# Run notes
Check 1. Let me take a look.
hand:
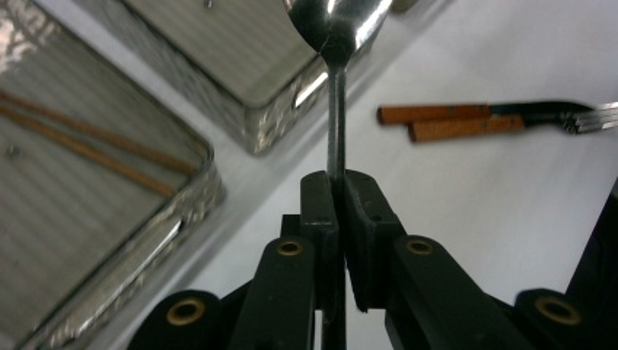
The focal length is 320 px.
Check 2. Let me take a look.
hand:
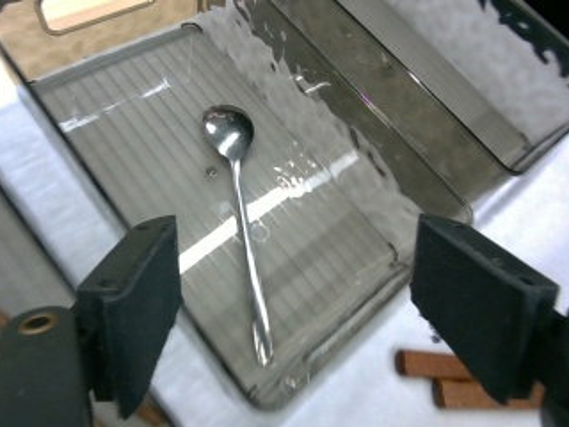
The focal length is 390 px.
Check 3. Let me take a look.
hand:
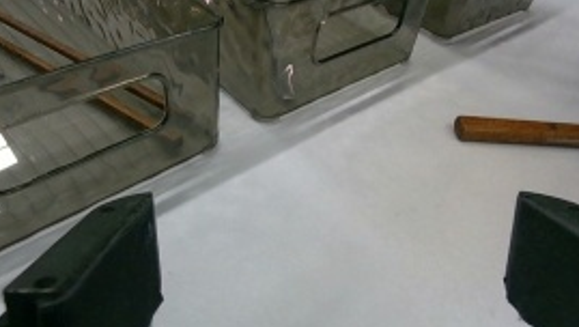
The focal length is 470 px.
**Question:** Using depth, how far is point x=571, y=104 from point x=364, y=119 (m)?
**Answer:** I get 0.165 meters.

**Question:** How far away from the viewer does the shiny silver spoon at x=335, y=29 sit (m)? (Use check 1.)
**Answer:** Depth: 0.085 meters.

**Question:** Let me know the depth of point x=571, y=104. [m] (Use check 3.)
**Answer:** About 0.342 meters from the camera.

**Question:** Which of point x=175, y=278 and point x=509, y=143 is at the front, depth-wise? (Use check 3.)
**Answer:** Point x=175, y=278 is in front.

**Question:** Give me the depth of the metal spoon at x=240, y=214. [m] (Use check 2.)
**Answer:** It's 0.261 meters away.

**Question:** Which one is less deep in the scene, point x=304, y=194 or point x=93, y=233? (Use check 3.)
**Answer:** It looks like point x=93, y=233 is nearer.

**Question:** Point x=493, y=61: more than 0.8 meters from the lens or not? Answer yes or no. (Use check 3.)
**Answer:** no

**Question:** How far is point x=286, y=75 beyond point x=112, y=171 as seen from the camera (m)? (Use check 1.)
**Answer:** About 0.042 meters.

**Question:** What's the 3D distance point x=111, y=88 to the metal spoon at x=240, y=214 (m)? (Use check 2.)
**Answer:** approx 0.136 meters

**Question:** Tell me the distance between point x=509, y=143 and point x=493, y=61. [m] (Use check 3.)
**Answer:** I'd say 0.111 meters.

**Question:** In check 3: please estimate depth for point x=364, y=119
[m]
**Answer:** About 0.303 meters from the camera.

